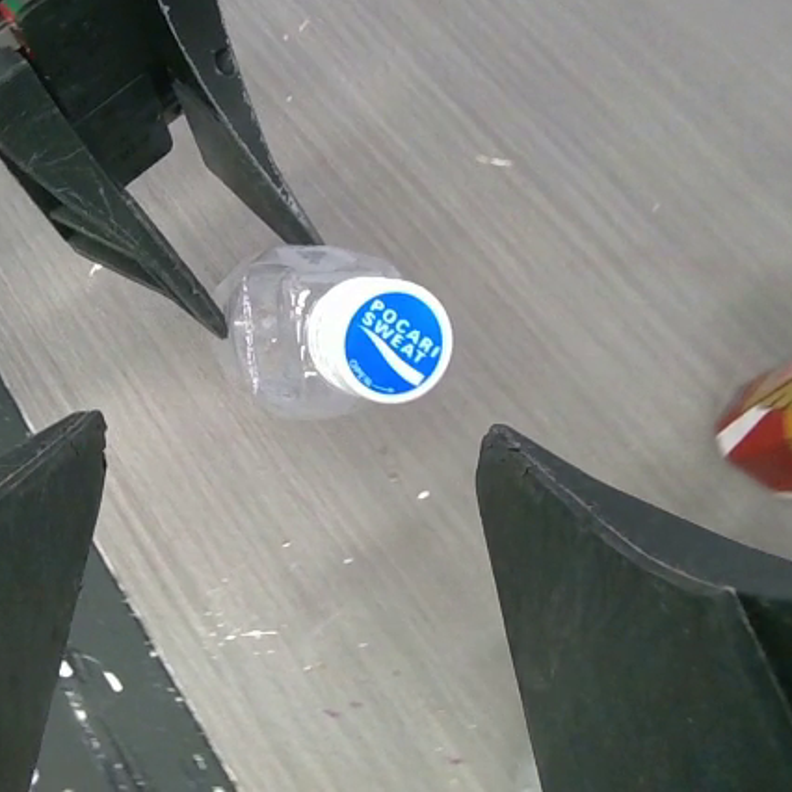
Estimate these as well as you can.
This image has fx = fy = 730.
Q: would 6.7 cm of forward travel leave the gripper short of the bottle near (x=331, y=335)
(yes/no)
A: No.
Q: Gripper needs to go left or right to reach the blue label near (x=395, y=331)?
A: Right.
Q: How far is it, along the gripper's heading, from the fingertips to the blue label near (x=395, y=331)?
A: 31 mm.
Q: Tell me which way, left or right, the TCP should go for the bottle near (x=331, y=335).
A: Right.
